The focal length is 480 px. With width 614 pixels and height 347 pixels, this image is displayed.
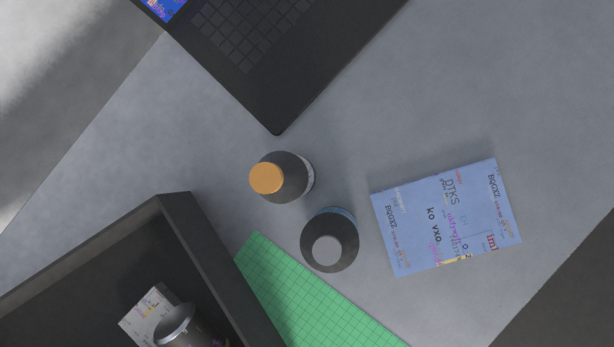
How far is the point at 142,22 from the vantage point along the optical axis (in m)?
0.85

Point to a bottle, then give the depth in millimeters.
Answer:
[282, 177], 450 millimeters

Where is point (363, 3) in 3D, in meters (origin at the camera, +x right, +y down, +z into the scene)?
(0.076, -0.231, 0.649)

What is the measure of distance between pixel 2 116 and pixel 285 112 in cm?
43.6

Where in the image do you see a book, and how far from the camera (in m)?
(445, 217), 0.636 m

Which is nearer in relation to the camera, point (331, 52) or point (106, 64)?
point (331, 52)

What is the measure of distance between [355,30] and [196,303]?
0.44 metres

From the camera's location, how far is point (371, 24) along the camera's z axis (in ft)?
2.13

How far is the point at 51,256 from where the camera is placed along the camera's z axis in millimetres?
705

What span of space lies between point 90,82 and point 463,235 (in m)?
0.68

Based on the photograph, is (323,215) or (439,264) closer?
(323,215)

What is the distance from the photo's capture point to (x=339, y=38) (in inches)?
25.69

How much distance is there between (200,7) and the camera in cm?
67.1

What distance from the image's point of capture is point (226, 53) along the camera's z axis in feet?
2.19

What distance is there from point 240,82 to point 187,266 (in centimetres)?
27.1

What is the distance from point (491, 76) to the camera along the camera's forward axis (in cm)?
64.5

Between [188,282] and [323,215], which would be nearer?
[323,215]

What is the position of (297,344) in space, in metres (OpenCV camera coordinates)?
(-0.014, 0.240, 0.668)

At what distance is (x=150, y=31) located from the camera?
89.2 centimetres
